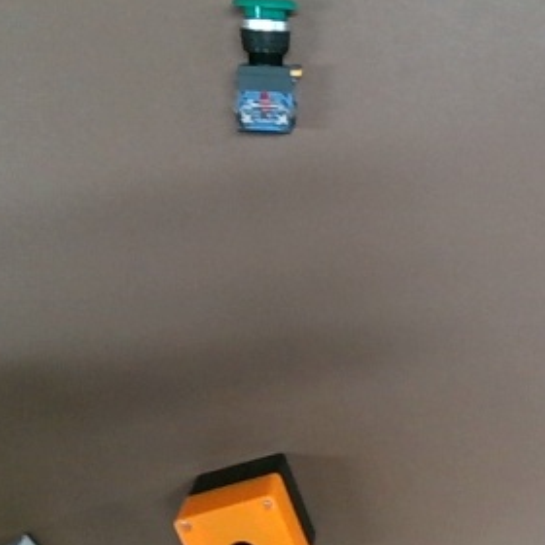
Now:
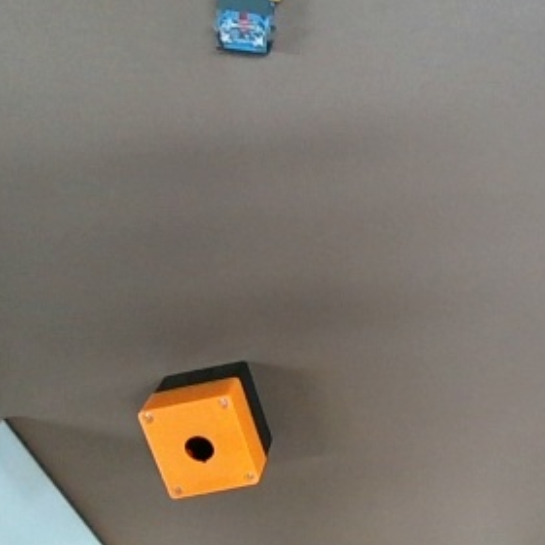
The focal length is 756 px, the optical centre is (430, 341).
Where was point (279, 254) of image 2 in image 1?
[313, 337]
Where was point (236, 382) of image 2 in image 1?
[276, 478]
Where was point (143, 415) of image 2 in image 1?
[179, 524]
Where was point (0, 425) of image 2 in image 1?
[24, 541]
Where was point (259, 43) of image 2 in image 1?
[283, 122]
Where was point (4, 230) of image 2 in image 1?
[19, 336]
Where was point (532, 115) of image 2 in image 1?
out of view
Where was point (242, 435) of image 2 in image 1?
[287, 535]
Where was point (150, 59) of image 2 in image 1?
[167, 146]
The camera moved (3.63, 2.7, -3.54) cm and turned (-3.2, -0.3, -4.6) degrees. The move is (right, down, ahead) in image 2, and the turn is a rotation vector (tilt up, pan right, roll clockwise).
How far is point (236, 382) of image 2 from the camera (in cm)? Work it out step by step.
Match in image 1: (276, 478)
Lens distortion: small
With the camera's turn undone = (276, 478) rotated by (3.2, 0.3, 4.6) degrees = (273, 422)
Parallax in y = 422 - 382 = 40 px
Pixels from centre = 422 - 341 = 81 px
Depth = (focal length * move down - pixels from centre * move ahead) / parallax = (756 * 2.7 - 81 * (-3.54)) / 40 = (2041.2 - (-286.74)) / 40 = 2327.94 / 40 = 58.2 cm
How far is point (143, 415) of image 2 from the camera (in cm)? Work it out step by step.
Match in image 1: (179, 524)
Lens distortion: small
With the camera's turn undone = (179, 524) rotated by (3.2, 0.3, 4.6) degrees = (174, 459)
Parallax in y = 459 - 415 = 44 px
Pixels from centre = 459 - 341 = 118 px
Depth = (focal length * move down - pixels from centre * move ahead) / parallax = (756 * 2.7 - 118 * (-3.54)) / 44 = (2041.2 - (-417.72)) / 44 = 2458.92 / 44 = 55.9 cm
